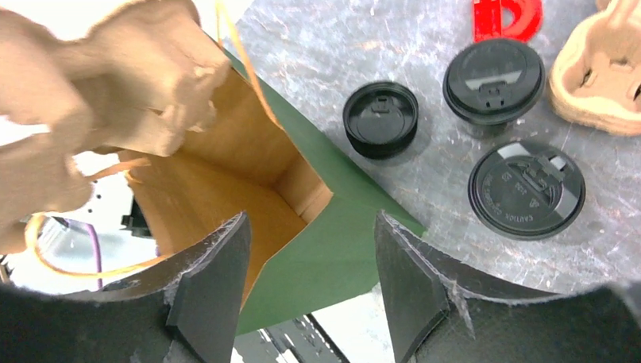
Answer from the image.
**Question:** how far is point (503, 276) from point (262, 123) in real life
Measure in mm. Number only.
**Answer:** 324

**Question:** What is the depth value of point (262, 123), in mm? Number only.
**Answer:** 416

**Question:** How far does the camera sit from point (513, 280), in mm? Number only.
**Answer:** 373

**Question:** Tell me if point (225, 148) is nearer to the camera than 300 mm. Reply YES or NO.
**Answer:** NO.

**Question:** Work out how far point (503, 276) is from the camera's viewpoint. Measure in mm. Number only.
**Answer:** 378

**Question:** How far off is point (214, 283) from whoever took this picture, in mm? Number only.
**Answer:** 95

